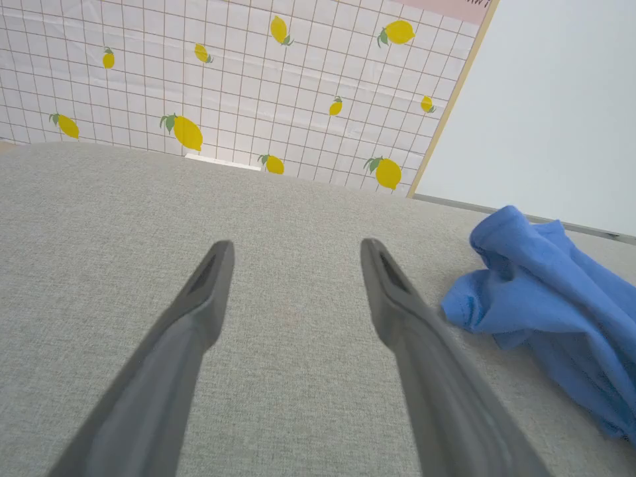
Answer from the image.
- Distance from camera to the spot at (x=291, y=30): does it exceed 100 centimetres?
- Nope
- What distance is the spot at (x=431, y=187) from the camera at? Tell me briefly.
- Estimated at 113.6 centimetres.
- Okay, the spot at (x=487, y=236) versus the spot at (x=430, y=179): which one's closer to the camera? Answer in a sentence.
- Pretty sure it's the spot at (x=487, y=236).
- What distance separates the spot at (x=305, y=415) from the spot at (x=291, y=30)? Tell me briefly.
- About 76.6 centimetres apart.
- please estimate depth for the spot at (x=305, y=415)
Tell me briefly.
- 17.7 centimetres or so.
